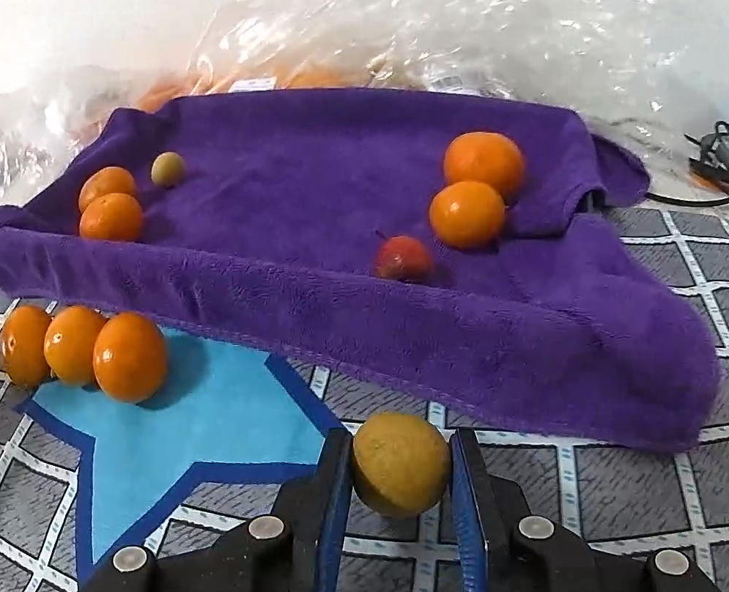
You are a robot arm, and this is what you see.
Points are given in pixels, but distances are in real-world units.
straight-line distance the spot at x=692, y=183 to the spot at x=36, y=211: 449 millimeters
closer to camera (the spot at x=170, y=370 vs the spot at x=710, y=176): The spot at x=170, y=370
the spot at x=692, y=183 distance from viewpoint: 252 millimeters
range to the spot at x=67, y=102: 345 millimeters
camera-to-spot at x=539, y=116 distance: 258 millimeters
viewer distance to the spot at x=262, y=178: 274 millimeters
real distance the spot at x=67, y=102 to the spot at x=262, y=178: 269 millimeters
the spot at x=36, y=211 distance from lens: 238 millimeters
